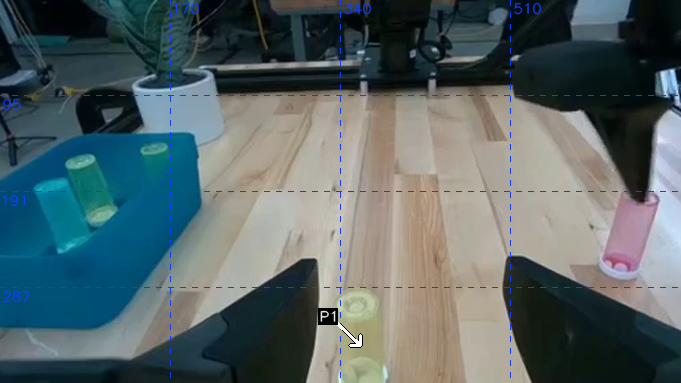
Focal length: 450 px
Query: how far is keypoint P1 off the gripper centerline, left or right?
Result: 1.8 cm to the left
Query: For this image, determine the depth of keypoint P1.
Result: 22.4 cm
